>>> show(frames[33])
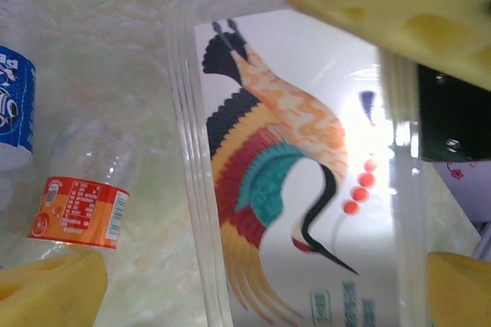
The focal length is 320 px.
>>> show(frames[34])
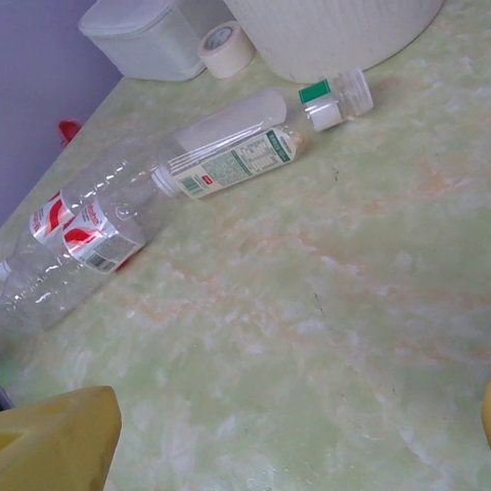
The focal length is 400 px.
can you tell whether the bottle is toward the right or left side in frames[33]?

left

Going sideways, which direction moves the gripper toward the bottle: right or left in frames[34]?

left

